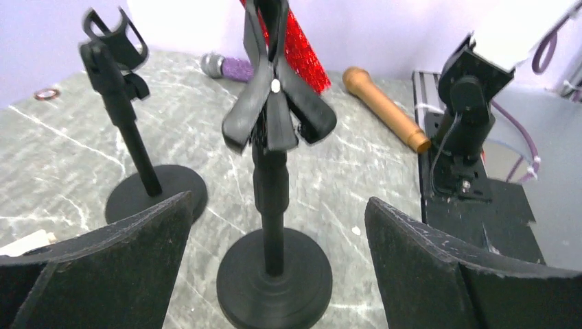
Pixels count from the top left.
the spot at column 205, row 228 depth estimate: 0.332 m
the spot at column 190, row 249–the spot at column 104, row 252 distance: 0.247 m
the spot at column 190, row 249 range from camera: 0.312 m
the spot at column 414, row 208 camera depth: 0.358 m
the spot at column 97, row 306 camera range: 0.077 m
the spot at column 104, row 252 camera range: 0.080 m
